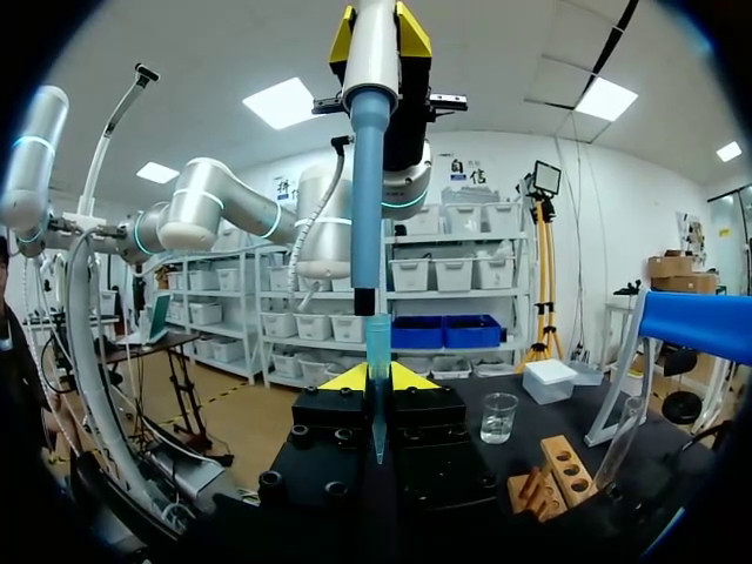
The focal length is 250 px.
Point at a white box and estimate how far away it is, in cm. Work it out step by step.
Pixel: (408, 270)
Opposite edges: (393, 274), (427, 274)
Span in pixels = 427 - 393 = 34 px
Real span ≈ 24.7 cm
Distance = focal length × real span / span in pixels = 250 × 24.7 / 34 = 181.6 cm
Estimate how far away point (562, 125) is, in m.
1.764
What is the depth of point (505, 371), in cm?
167.7
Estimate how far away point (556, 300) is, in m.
2.016
